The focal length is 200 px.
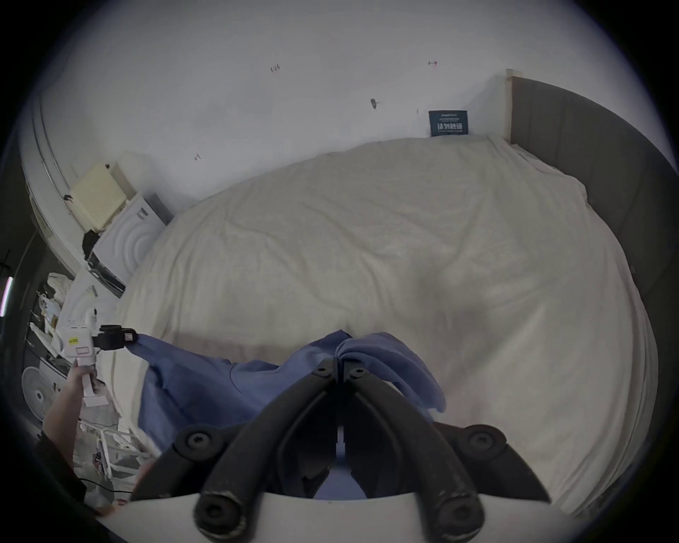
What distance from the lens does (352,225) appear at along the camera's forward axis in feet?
1.35

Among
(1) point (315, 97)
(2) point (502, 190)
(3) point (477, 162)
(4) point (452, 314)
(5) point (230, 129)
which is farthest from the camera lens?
(5) point (230, 129)

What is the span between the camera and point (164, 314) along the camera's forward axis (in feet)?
1.42

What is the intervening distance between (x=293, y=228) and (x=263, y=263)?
113 millimetres

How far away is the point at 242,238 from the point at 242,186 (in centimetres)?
48.2

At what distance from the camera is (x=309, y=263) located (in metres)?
0.38

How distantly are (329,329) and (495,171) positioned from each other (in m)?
0.57

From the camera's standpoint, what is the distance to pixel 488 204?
33.3 cm

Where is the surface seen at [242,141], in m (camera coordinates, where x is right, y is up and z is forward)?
(-0.468, 0.629, 0.768)

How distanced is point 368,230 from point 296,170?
0.53 metres

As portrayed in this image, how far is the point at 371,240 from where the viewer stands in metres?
0.37

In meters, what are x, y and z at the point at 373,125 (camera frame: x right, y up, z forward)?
(0.142, 0.612, 0.691)

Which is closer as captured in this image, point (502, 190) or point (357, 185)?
point (502, 190)

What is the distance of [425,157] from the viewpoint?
1.748 feet

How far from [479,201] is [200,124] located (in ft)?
3.94

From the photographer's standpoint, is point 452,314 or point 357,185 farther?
point 357,185

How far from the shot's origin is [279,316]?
32.8 centimetres

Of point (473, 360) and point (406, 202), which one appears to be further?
point (406, 202)

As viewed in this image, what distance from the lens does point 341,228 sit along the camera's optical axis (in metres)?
0.41

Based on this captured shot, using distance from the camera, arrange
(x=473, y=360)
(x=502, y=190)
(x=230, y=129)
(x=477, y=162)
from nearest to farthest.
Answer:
(x=473, y=360)
(x=502, y=190)
(x=477, y=162)
(x=230, y=129)

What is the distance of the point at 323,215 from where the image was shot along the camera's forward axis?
1.518 ft

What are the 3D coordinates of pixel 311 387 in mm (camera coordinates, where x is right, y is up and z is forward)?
(-12, -49, 76)

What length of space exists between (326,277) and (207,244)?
48.6 cm
